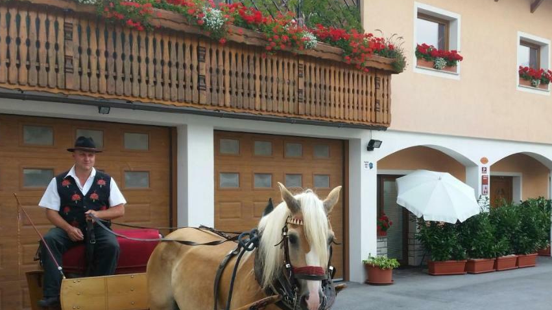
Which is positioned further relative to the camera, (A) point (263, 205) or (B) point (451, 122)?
(B) point (451, 122)

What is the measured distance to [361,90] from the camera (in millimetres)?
10771

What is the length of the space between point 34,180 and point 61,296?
3928mm

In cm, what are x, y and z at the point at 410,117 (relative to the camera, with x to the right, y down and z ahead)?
(289, -80, 1226)

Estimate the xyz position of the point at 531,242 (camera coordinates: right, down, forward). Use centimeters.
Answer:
(635, 217, 1394)

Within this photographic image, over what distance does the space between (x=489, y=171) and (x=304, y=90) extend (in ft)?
21.4

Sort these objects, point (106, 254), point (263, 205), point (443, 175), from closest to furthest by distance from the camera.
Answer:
point (106, 254) → point (263, 205) → point (443, 175)

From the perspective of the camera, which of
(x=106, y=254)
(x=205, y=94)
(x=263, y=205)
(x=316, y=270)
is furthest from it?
(x=263, y=205)

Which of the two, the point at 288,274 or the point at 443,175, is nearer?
the point at 288,274

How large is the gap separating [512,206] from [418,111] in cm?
389

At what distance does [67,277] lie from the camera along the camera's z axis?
517 centimetres

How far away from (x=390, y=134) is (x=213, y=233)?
7.32 metres

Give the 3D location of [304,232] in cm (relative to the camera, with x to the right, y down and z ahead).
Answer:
(16, 44, 323)

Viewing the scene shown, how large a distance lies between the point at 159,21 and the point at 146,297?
14.5 ft

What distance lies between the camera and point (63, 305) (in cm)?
453

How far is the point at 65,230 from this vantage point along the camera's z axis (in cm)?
512

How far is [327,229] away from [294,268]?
29 cm

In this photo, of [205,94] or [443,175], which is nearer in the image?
[205,94]

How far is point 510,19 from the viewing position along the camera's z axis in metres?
14.7

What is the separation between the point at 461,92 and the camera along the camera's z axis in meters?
13.3

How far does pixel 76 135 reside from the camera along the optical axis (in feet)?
27.6

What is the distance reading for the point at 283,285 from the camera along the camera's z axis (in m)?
3.35

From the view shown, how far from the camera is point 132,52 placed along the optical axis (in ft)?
26.4
